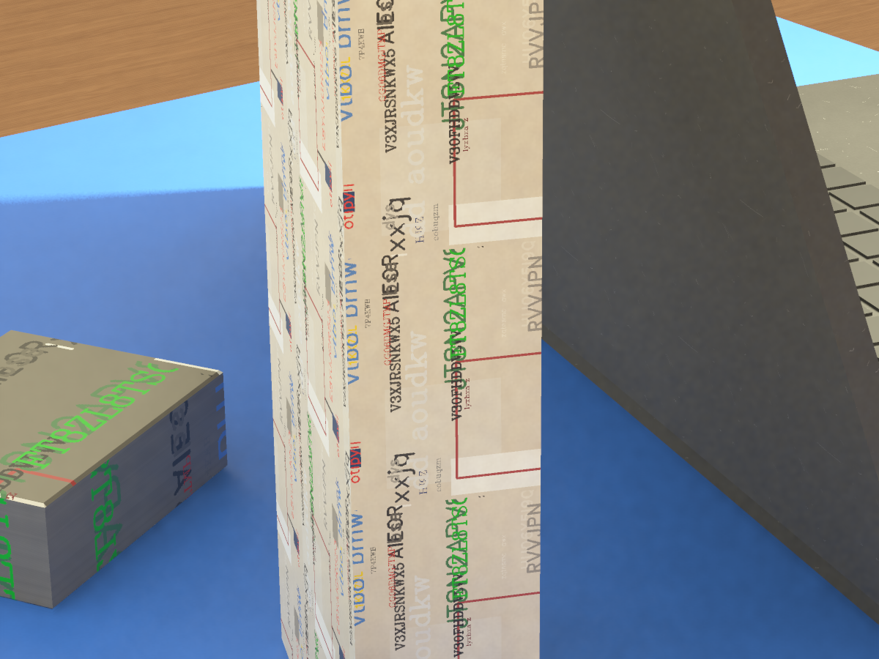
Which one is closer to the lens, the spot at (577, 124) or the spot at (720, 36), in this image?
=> spot at (720, 36)
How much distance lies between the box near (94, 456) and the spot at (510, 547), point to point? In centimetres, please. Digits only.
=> 16.4
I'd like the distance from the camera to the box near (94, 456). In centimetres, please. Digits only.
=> 63.8
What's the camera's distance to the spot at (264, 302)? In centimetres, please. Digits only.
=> 80.2
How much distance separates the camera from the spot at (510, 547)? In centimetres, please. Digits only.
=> 50.9
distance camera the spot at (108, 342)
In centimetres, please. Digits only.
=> 77.5
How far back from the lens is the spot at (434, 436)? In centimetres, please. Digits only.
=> 49.5
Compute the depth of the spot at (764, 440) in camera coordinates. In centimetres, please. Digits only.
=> 62.7
